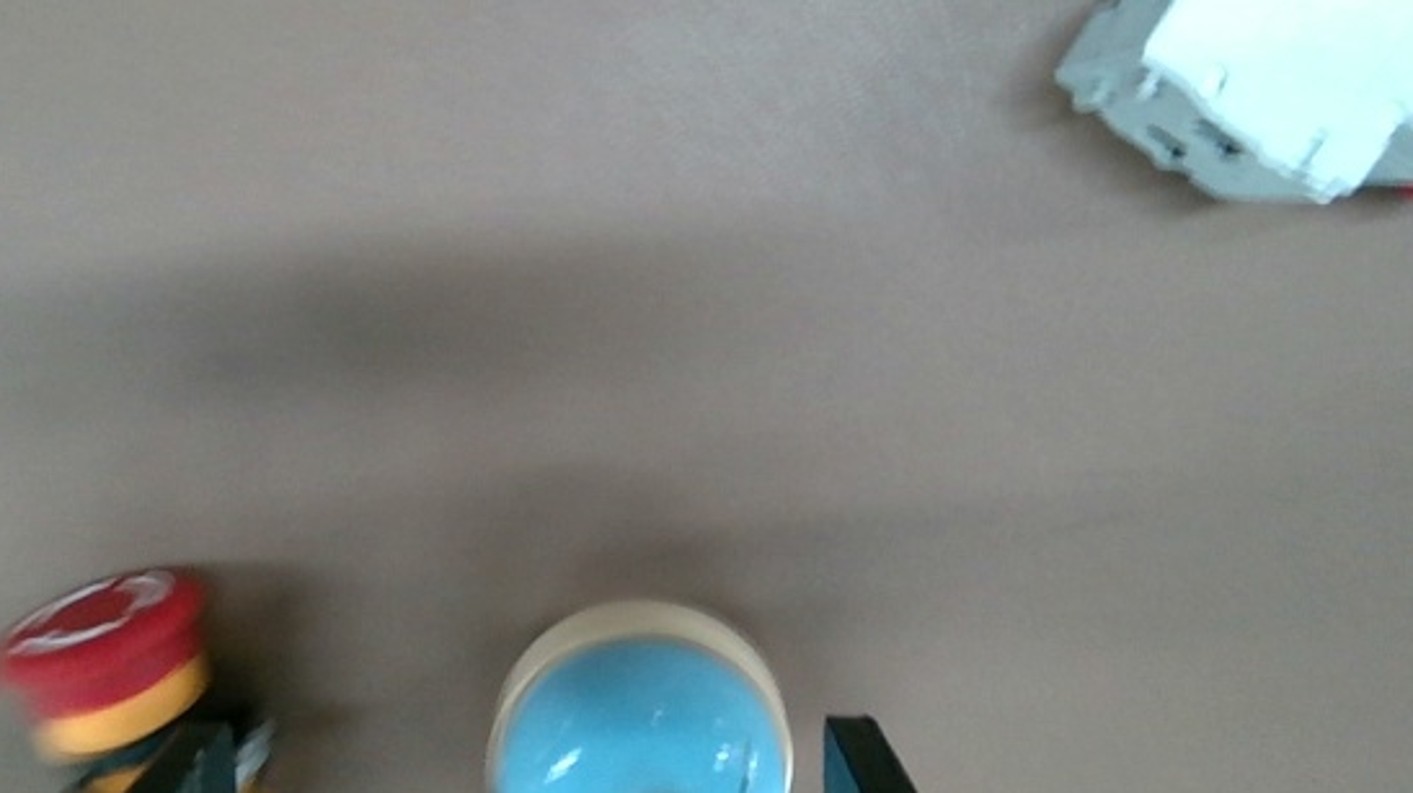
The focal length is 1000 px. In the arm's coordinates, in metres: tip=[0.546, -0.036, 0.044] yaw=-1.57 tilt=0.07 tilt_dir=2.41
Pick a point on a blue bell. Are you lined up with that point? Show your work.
Blue bell: at (639, 765)
Where the gripper would land: (553, 610)
Offset right in the picture ≈ 0.018 m
Offset up in the picture ≈ -0.016 m
Picture right, in the arm's axes = (cos(yaw), sin(yaw)) = (cos(-1.57), sin(-1.57)) = (0.001, -1.000)
Picture up, in the arm's axes = (-sin(yaw), cos(yaw)) = (1.000, 0.001)
Move = offset right × picture right + offset up × picture up = 0.018 × (0.001, -1.000) + (-0.016) × (1.000, 0.001) = (-0.016, -0.018) m
Goal = tip + move = (0.546, -0.036) + (-0.016, -0.018) = (0.530, -0.054) m
Distance to move = √((-0.016)² + (-0.018)²) = 0.024 m
Lined up (within 0.02 m)? 0.024 ≥ 0.02, so no
